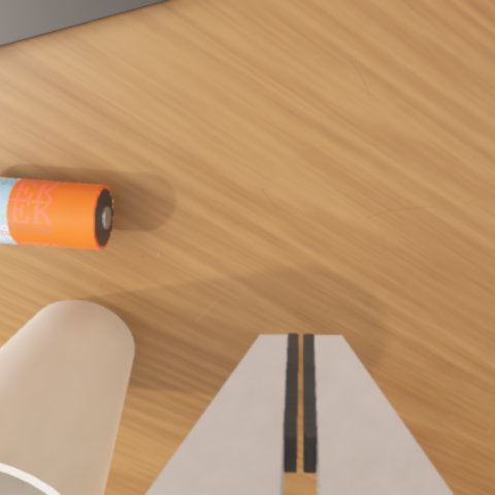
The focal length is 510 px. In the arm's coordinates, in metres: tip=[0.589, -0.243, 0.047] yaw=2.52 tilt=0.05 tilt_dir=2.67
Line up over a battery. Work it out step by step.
Battery: at (36, 212)
Spot straight below the gripper: (287, 175)
Gap right in the image ≈ -0.096 m
Gap up in the image ≈ -0.006 m
Image right, in the arm's axes = (cos(yaw), sin(yaw)) = (cos(2.52), sin(2.52)) = (-0.813, 0.582)
Image up, in the arm's axes = (-sin(yaw), cos(yaw)) = (-0.582, -0.813)
Move = gap right · image right + gap up · image up = -0.096 · (-0.813, 0.582) + (-0.006) · (-0.582, -0.813) = (0.082, -0.051) m
New position = tip + move = (0.589, -0.243) + (0.082, -0.051) = (0.671, -0.294) m
Distance to move = √(0.082² + (-0.051)²) = 0.097 m
Lined up to begin with (within 0.02 m)? 0.097 ≥ 0.02, so no
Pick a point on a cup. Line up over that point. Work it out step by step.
Cup: at (46, 405)
Spot straight below the gripper: (287, 175)
Gap right in the image ≈ -0.082 m
Gap up in the image ≈ -0.057 m
Image right, in the arm's axes = (cos(yaw), sin(yaw)) = (cos(2.52), sin(2.52)) = (-0.813, 0.582)
Image up, in the arm's axes = (-sin(yaw), cos(yaw)) = (-0.582, -0.813)
Move = gap right · image right + gap up · image up = -0.082 · (-0.813, 0.582) + (-0.057) · (-0.582, -0.813) = (0.100, -0.001) m
New position = tip + move = (0.589, -0.243) + (0.100, -0.001) = (0.689, -0.244) m
Distance to move = √(0.100² + (-0.001)²) = 0.100 m
Lined up to begin with (within 0.02 m)? 0.100 ≥ 0.02, so no
